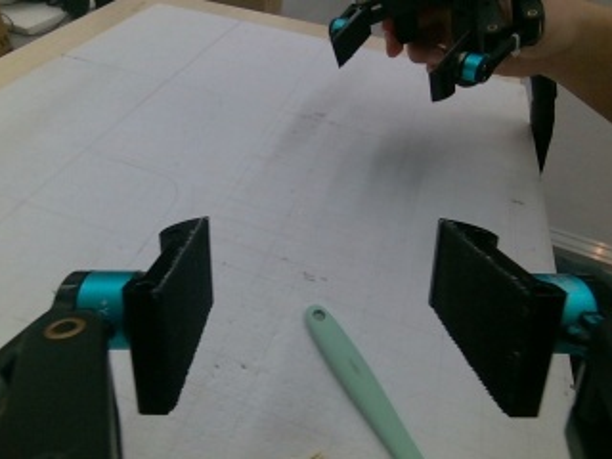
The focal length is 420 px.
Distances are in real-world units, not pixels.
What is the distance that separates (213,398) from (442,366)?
0.427 ft

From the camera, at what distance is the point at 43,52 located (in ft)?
1.541

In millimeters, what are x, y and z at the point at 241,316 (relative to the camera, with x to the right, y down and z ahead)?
(-39, 52, 248)

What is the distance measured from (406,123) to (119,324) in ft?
1.289

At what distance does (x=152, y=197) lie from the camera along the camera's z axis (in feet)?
1.007

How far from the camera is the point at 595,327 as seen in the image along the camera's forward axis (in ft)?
0.227

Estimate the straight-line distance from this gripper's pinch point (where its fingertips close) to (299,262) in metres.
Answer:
0.169

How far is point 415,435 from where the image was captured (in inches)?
8.43

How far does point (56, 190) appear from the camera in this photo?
0.984ft

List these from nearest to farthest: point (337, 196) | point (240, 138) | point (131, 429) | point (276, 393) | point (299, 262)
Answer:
point (131, 429) → point (276, 393) → point (299, 262) → point (337, 196) → point (240, 138)

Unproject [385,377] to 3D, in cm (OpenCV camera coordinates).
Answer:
(4.4, 8.2, 23.3)

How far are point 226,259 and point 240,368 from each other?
0.254 feet

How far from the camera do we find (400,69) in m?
0.505

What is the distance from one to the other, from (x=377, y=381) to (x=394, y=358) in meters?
0.022

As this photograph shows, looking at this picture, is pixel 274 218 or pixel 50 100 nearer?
pixel 274 218

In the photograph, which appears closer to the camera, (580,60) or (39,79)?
(580,60)

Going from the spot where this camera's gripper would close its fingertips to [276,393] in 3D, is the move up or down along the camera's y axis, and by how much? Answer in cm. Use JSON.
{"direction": "down", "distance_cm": 7.9}

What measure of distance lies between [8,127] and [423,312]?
37.0cm

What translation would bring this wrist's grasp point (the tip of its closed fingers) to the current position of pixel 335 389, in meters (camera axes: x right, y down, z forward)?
(0.012, 0.079, 0.111)

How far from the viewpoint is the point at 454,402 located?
22.8 centimetres

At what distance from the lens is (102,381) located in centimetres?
5.4

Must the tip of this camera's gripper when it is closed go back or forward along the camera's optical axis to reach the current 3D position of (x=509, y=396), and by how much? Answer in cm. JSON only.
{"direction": "back", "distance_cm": 3.6}

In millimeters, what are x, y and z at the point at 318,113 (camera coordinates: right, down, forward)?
(12, -116, 416)

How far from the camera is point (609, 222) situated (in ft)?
4.423

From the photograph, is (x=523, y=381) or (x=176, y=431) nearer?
(x=523, y=381)

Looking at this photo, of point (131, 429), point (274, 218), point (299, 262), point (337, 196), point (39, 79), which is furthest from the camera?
point (39, 79)
